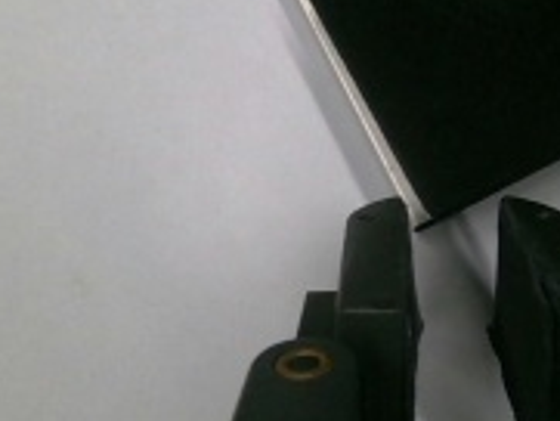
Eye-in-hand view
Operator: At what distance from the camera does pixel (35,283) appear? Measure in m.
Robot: Around 0.134 m
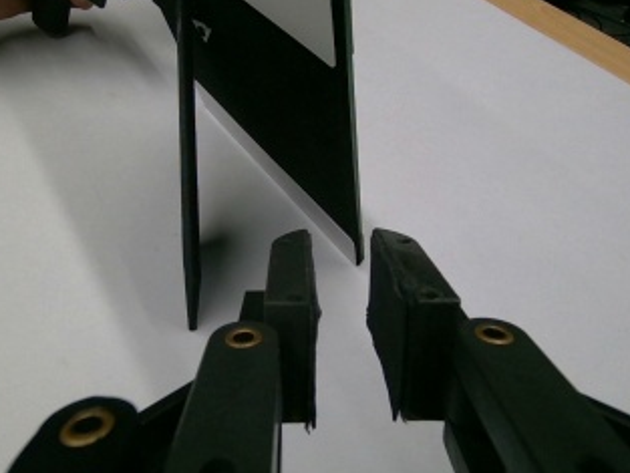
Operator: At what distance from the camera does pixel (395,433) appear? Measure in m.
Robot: Around 0.185 m
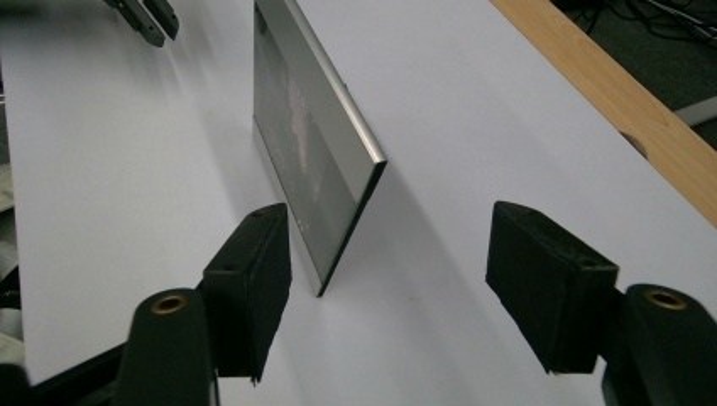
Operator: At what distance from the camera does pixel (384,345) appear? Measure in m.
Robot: Around 0.256 m
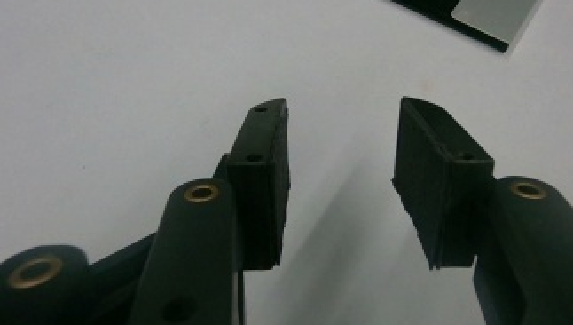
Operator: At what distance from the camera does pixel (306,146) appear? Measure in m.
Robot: Around 0.145 m
